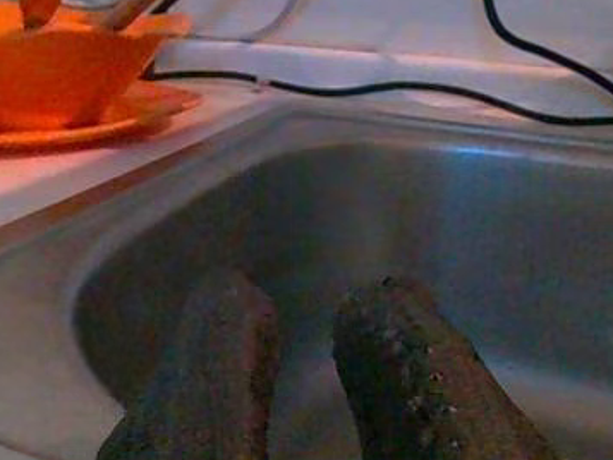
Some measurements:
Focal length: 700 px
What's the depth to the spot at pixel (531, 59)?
The spot at pixel (531, 59) is at a depth of 0.512 m.
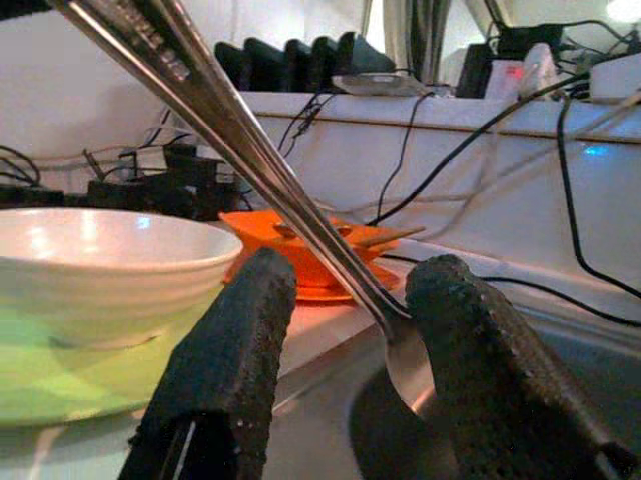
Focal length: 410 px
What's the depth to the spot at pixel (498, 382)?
The spot at pixel (498, 382) is at a depth of 0.066 m.
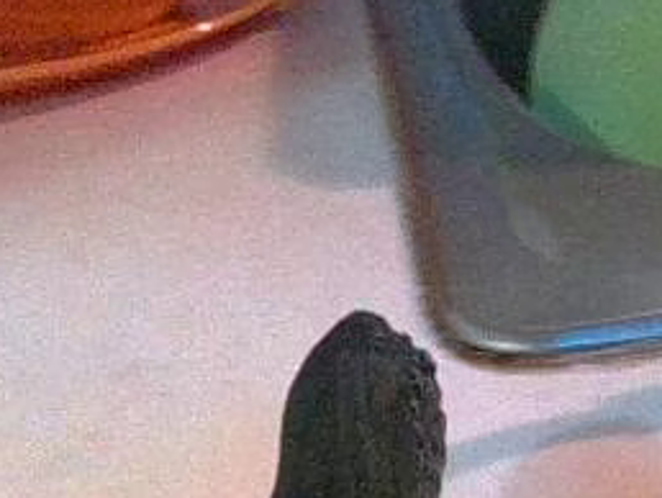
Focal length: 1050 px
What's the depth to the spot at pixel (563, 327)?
The spot at pixel (563, 327) is at a depth of 0.175 m.
